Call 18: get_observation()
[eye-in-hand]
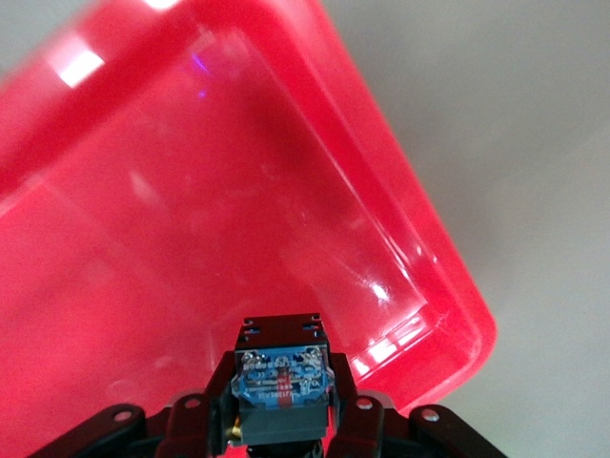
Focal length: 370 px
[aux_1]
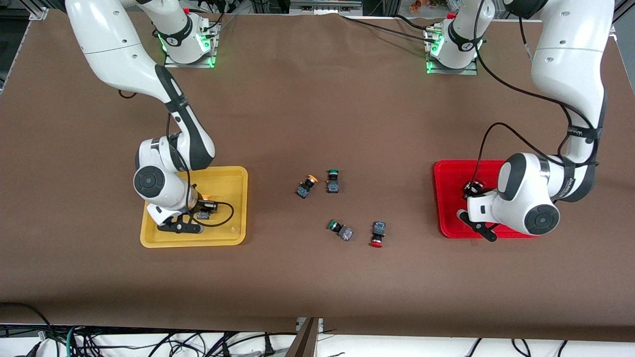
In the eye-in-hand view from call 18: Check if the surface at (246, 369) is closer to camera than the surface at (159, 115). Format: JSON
{"result": true}

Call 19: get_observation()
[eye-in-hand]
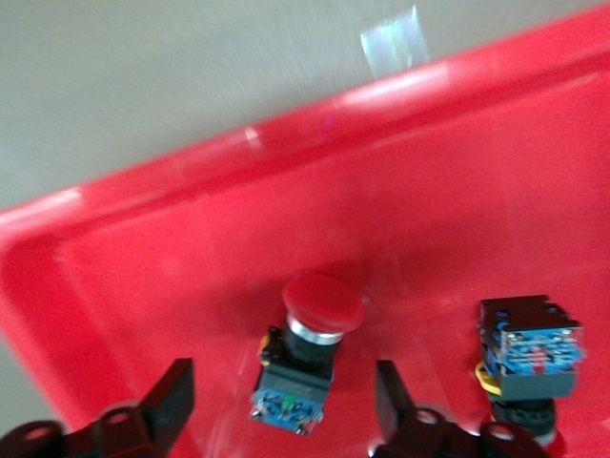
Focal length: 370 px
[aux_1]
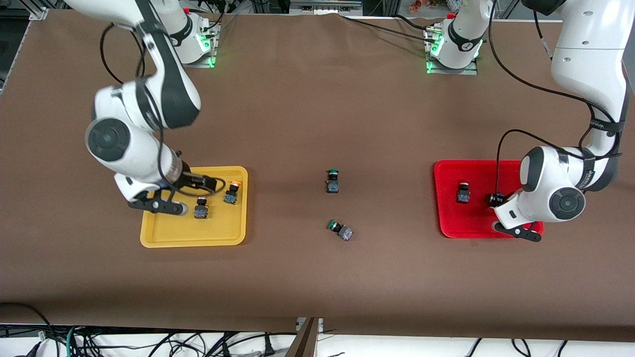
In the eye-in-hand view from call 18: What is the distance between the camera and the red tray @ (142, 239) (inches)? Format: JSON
{"result_in": 7.0}

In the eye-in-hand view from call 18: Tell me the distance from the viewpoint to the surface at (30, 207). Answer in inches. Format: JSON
{"result_in": 6.2}

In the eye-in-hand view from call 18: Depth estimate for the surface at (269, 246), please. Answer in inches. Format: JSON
{"result_in": 7.7}

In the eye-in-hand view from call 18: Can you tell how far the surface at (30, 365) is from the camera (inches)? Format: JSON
{"result_in": 7.6}

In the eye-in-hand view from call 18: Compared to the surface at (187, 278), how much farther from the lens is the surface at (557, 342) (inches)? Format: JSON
{"result_in": 4.1}

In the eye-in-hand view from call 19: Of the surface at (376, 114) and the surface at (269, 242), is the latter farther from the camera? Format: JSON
{"result": true}

